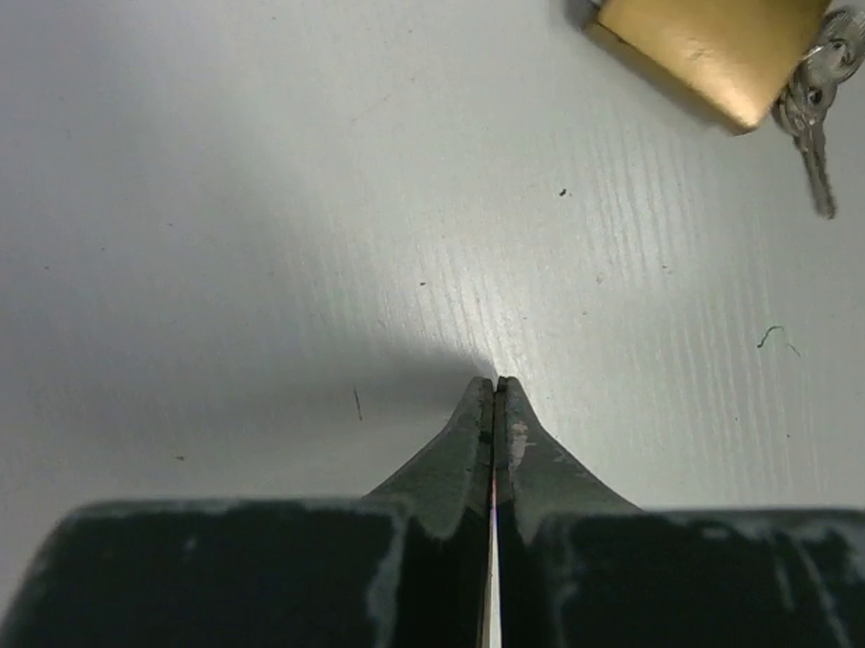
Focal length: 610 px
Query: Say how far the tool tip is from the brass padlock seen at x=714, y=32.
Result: roughly 0.100 meters
